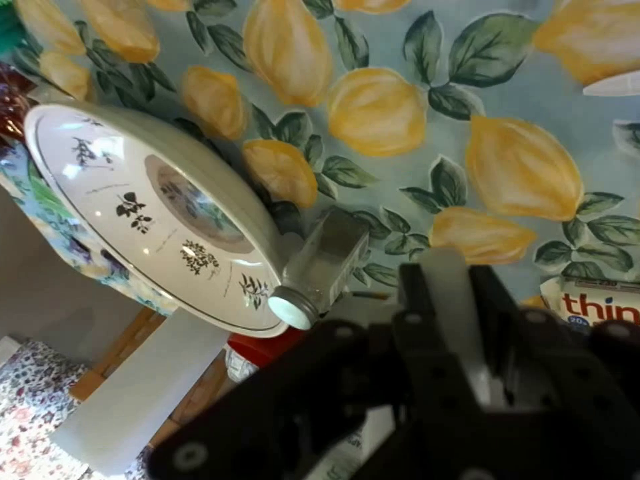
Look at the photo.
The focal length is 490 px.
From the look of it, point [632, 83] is 23.1 cm from the camera.
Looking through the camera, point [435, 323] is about 12.5 cm away.
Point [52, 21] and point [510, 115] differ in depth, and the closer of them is point [510, 115].
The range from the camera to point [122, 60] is 45.6 cm.
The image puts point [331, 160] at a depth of 40.2 cm.
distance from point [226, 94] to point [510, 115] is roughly 23.6 cm
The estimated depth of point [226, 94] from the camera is 41.3 cm.
